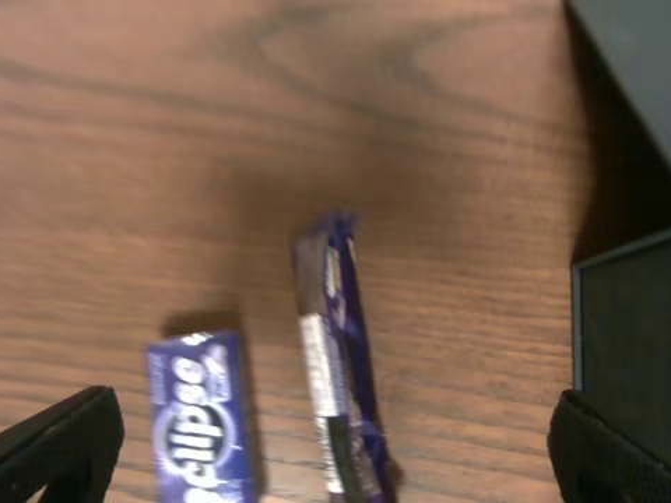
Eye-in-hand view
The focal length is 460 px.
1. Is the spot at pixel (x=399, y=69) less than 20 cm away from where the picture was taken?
no
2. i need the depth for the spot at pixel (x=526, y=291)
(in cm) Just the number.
22.4
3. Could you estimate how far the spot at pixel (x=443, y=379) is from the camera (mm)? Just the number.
214
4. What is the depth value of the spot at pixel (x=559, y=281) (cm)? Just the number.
22.5
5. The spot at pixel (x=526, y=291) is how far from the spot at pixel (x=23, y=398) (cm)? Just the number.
24.4
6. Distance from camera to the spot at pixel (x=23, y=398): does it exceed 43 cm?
no
